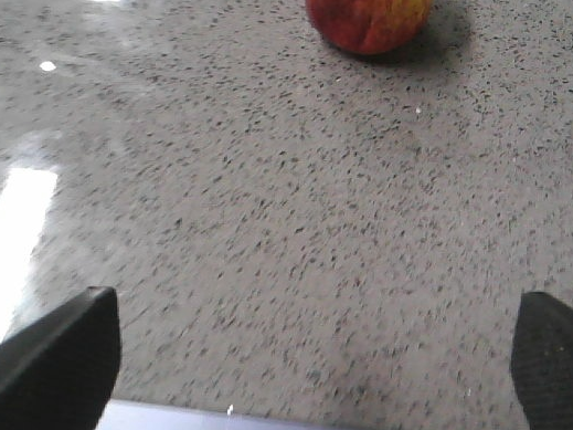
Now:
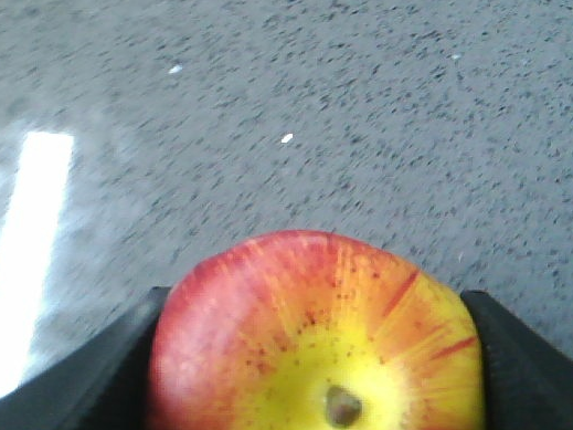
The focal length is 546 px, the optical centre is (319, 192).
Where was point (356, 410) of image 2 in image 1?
out of view
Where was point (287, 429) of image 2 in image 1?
out of view
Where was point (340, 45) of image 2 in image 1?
out of view
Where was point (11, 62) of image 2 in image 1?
out of view
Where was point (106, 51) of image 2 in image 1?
out of view
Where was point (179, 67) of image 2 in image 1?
out of view
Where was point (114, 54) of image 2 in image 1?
out of view
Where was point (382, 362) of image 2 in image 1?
out of view
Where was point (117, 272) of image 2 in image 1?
[169, 22]
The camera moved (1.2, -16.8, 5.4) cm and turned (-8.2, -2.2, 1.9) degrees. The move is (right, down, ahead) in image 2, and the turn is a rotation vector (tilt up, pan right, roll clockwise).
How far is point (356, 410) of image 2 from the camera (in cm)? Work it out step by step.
In image 1: out of view, so can't triangulate
Depth by eye ~ 9.2 cm
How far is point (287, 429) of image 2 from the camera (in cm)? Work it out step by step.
In image 1: out of view, so can't triangulate
Depth by eye ~ 9.1 cm
